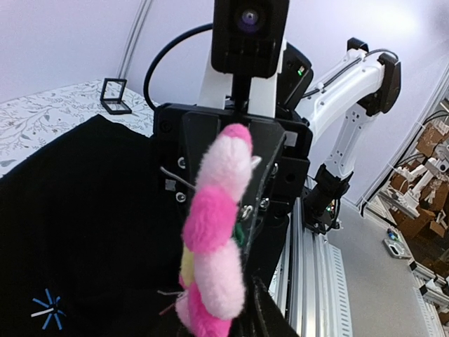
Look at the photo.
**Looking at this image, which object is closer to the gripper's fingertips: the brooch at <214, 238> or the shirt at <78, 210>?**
The brooch

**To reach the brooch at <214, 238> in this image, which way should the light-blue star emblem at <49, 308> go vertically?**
Up

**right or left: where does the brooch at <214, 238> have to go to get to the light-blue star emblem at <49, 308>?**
Left

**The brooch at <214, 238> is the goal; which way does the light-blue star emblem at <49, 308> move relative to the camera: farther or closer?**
Closer

